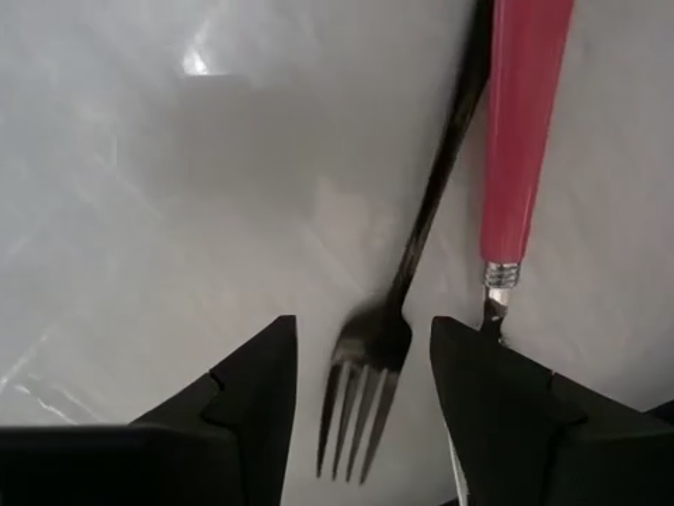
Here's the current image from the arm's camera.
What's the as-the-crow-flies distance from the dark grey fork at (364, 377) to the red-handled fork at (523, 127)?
about 4.8in
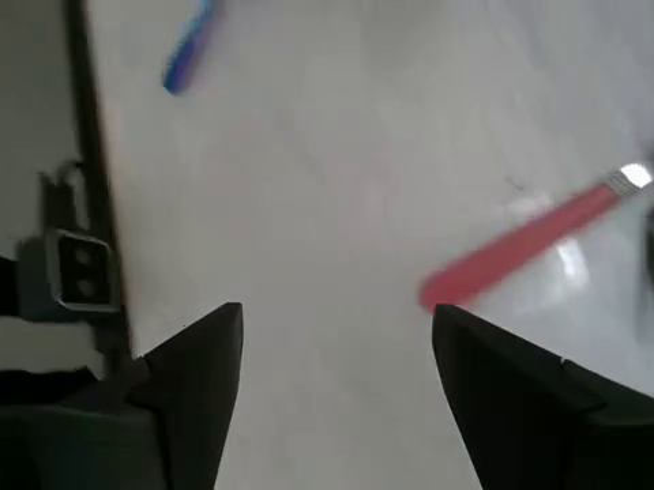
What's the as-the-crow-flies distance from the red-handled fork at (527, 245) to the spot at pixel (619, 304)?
about 1.8in
